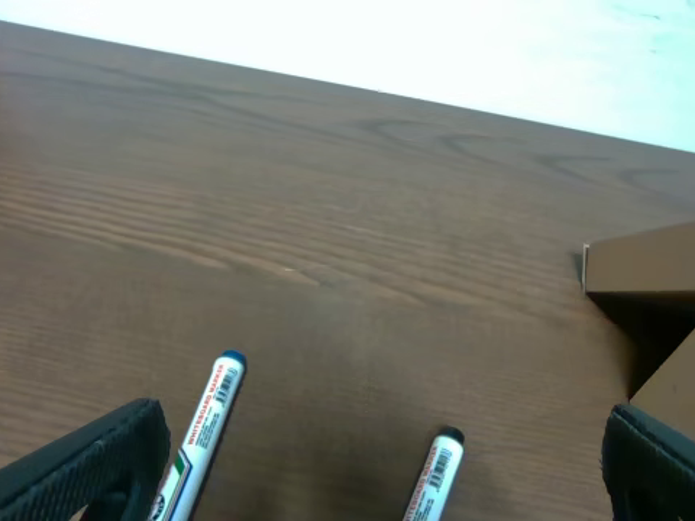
How much farther pixel (x=488, y=306) is than pixel (x=97, y=471) from the camera: 0.250 meters.
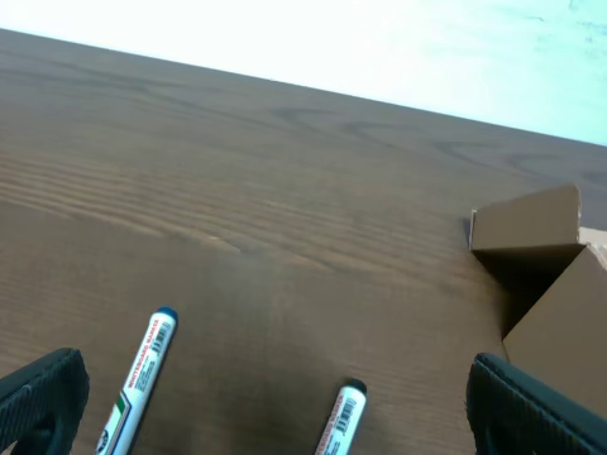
How much farther pixel (x=454, y=307) is than pixel (x=594, y=247) from the camera: 0.084 meters.
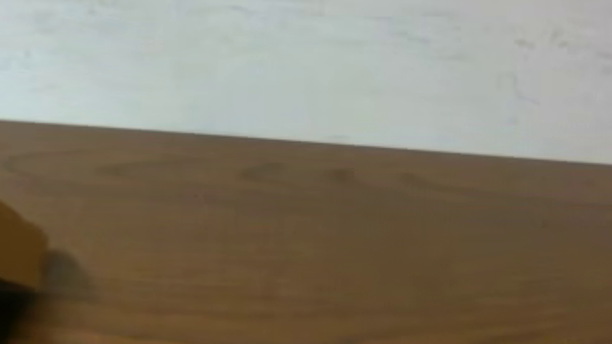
How much farther pixel (x=328, y=221) is than pixel (x=310, y=281) from the camera: 0.080 meters.
